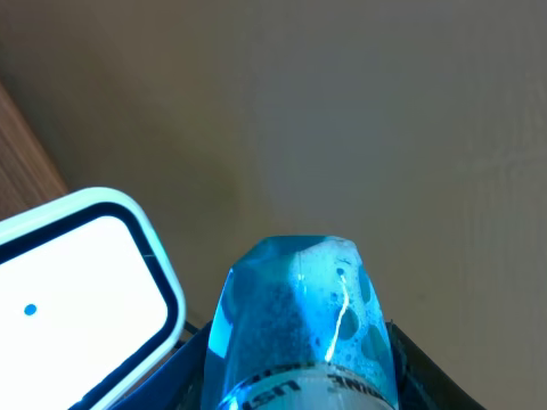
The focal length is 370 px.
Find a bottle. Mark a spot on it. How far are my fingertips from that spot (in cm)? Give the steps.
Where the fingertips would meet: pixel (302, 339), depth ≈ 9.5 cm
Bottle: pixel (300, 354), depth ≈ 7.5 cm
Ahead = object depth - fingertip depth = 7.5 - 9.5 = -2.0 cm
Right of the fingertips ≈ 0.0 cm
Down from the fingertips ≈ -0.4 cm
Straight-line distance = √(ahead² + right² + down²) = √((-2.0)² + 0.0² + (-0.4)²) = 2.0 cm
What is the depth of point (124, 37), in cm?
21.0
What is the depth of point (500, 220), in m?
0.21
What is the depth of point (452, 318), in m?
0.25
